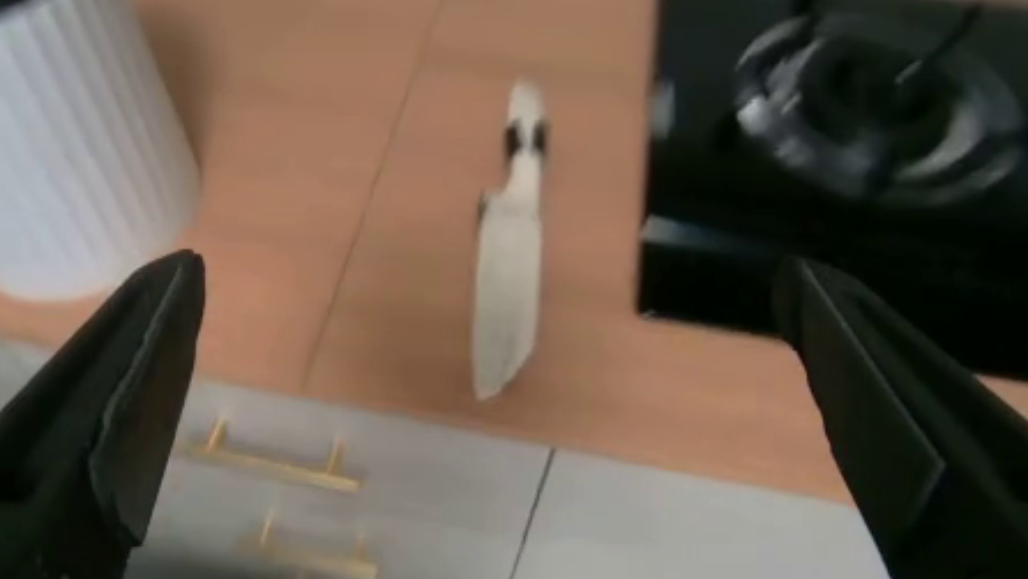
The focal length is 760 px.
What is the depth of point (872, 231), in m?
0.533
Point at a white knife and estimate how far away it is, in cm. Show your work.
Pixel: (505, 284)
Edge pixels: (480, 238), (540, 241)
Size in the image = √((540 − 480)² + (241 − 238)²) = 60 px
Actual size ≈ 4.0 cm
Distance = focal length × actual size ÷ size in the image = 760 × 4.0 ÷ 60 = 50.7 cm
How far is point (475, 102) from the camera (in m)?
0.602
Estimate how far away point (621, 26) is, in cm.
66.1
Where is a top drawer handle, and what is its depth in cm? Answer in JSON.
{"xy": [312, 476], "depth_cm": 57.2}
